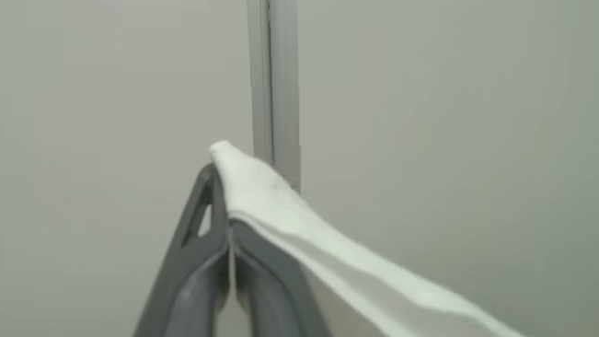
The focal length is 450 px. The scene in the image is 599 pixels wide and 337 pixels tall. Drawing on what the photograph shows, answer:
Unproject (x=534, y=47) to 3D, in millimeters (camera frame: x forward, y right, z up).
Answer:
(774, 381, 199)

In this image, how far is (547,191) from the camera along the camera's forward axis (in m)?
0.83

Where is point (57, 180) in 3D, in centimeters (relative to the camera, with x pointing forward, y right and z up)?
(57.9, -32.6, -1.8)

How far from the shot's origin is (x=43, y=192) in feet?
1.89

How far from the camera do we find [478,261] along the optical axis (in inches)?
32.06

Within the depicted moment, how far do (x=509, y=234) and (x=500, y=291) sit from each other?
10.3 cm

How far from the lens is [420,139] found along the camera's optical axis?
73.7 cm

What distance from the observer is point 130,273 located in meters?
0.64

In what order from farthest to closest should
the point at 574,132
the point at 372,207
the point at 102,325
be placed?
the point at 574,132, the point at 372,207, the point at 102,325

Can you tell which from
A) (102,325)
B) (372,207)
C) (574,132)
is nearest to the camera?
(102,325)

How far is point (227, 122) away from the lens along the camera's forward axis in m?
0.65

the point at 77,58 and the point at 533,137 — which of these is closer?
the point at 77,58

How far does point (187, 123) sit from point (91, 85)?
0.457ft

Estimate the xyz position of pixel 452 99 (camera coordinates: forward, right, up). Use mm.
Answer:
(742, 239, 109)

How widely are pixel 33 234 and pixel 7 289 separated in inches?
3.37

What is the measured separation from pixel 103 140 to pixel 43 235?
0.506 ft

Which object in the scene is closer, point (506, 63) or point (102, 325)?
point (102, 325)

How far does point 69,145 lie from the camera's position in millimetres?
576

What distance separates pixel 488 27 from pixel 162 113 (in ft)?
1.72

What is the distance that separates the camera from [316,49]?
65.7cm

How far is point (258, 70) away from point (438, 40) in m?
0.29

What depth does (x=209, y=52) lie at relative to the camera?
618 millimetres

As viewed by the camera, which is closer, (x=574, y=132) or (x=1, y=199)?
(x=1, y=199)
